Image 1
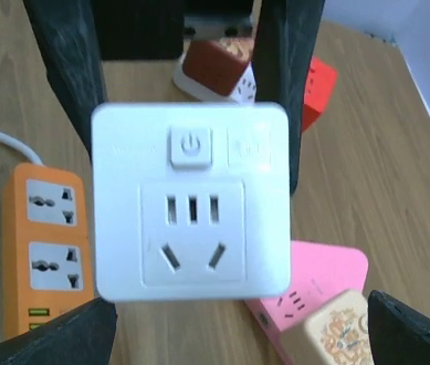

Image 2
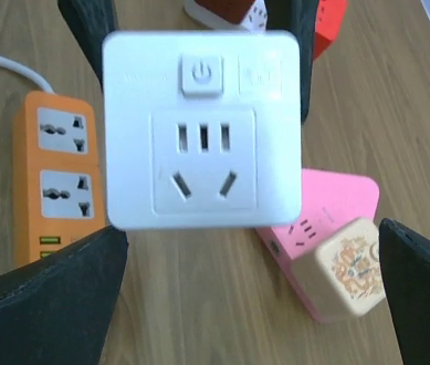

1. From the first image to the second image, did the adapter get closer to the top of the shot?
yes
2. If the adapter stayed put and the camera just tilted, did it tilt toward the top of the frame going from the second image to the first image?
yes
